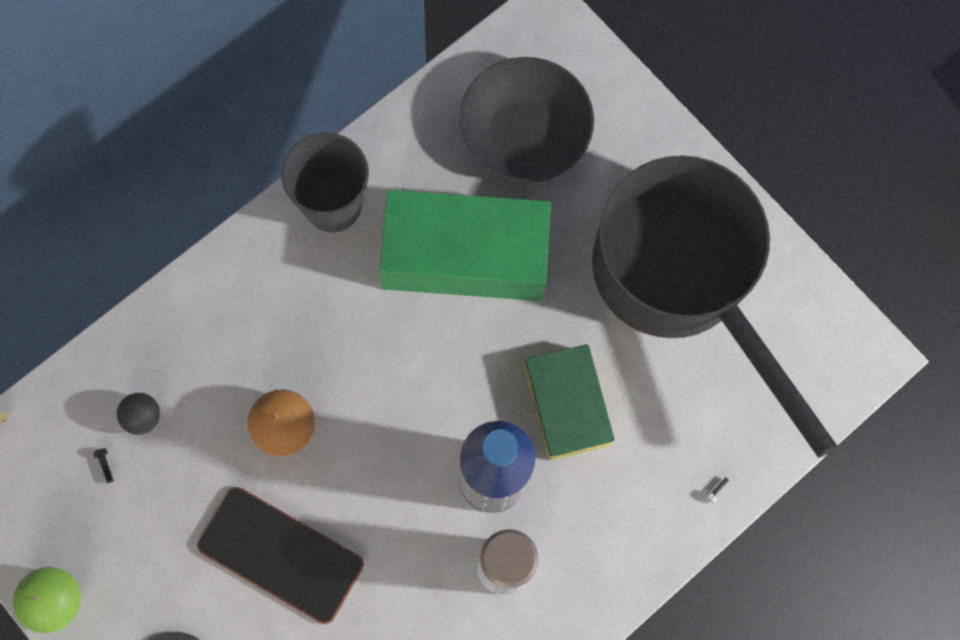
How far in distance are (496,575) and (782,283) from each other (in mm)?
459

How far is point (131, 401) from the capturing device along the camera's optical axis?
129.5 cm

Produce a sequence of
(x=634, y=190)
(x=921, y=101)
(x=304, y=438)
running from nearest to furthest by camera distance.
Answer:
(x=304, y=438)
(x=634, y=190)
(x=921, y=101)

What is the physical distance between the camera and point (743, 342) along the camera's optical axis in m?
1.266

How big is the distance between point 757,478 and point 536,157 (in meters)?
0.411

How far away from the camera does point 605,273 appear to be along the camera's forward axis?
1306mm

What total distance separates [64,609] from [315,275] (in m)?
0.413

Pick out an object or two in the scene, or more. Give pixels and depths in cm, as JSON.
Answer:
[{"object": "phone", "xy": [280, 555], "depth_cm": 129.3}, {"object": "pot", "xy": [693, 264], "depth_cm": 138.2}]

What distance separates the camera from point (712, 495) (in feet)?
4.305

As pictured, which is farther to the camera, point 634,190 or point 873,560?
point 873,560

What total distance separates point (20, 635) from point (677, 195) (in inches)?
53.69

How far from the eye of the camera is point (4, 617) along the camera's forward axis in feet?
6.988

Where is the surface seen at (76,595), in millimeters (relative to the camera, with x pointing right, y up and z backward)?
(-386, -264, -1250)

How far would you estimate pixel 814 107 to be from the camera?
238.8 centimetres

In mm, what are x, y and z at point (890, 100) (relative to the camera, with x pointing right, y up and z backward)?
(753, 403, -2395)

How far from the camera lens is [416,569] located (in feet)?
4.268

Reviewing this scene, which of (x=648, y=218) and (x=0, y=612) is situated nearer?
(x=648, y=218)

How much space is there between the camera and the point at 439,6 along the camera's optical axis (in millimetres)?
2420
